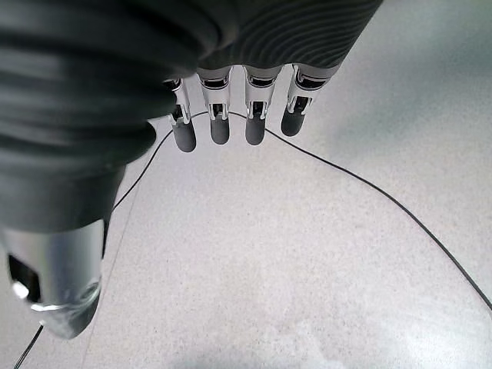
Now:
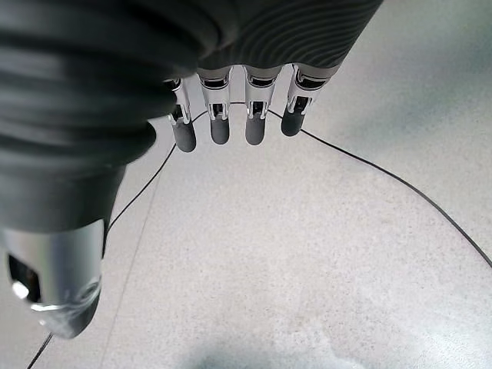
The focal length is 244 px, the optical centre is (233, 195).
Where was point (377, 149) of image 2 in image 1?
[350, 156]
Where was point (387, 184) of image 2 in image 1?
[360, 190]
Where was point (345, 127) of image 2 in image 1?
[319, 135]
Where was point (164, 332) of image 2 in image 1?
[142, 348]
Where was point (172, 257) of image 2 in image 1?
[151, 270]
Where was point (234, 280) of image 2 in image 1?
[214, 290]
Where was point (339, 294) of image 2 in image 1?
[317, 300]
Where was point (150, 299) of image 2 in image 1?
[128, 314]
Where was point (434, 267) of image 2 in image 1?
[406, 269]
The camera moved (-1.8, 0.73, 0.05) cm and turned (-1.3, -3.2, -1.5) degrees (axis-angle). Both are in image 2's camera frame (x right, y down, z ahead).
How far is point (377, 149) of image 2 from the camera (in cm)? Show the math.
Match in image 1: (350, 156)
Lens distortion: small
Corrected for the turn = (350, 156) rotated by (1.3, 3.2, 1.5) degrees = (369, 152)
Shift in x = 369 - 377 = -8 px, too small to triangulate
Depth ≈ 55.3 cm
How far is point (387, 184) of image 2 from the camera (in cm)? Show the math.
Match in image 1: (360, 190)
Lens distortion: small
Corrected for the turn = (360, 190) rotated by (1.3, 3.2, 1.5) degrees = (378, 188)
Shift in x = 378 - 387 = -9 px, too small to triangulate
Depth ≈ 51.3 cm
